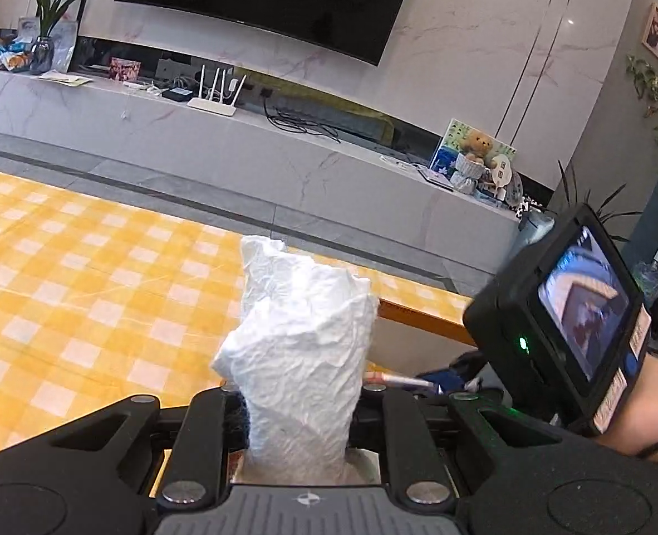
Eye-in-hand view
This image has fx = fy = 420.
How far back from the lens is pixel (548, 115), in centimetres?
180.3 cm
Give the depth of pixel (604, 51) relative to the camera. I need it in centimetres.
160.5 cm
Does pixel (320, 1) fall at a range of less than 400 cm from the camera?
yes
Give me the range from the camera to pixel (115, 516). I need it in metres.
0.050 m
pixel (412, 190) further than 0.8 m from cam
yes
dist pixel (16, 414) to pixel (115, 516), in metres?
0.269 m
